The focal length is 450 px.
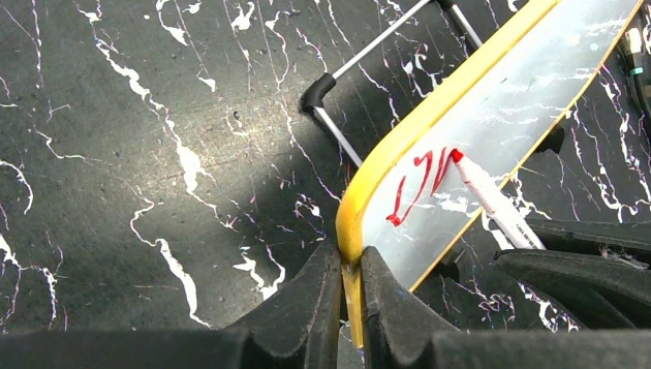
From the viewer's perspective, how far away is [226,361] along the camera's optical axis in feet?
0.106

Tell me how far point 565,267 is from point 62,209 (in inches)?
9.84

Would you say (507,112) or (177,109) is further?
(177,109)

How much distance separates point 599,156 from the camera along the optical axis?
0.407 meters

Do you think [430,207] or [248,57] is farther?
[248,57]

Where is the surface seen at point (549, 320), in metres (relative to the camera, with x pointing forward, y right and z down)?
(0.372, 0.196, 0.119)

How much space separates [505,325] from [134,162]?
0.301m

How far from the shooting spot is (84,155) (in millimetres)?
256

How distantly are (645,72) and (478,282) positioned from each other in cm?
30.3

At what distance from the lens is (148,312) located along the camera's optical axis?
26.1 centimetres

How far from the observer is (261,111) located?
294 millimetres

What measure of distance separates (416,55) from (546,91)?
13.0 cm

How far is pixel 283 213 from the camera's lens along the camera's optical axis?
0.964ft

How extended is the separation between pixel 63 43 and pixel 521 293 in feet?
1.205

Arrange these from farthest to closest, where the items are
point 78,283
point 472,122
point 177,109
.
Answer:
point 177,109, point 78,283, point 472,122

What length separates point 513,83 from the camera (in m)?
0.157

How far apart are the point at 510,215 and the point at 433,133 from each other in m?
0.065

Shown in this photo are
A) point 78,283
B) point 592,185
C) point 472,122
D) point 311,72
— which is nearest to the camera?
point 472,122

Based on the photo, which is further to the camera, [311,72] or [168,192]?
[311,72]

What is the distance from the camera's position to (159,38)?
0.274m

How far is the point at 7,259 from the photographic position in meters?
0.240

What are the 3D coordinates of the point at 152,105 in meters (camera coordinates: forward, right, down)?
(0.270, -0.101, -0.046)

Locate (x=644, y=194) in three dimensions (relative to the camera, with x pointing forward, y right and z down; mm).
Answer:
(429, 325, 10)
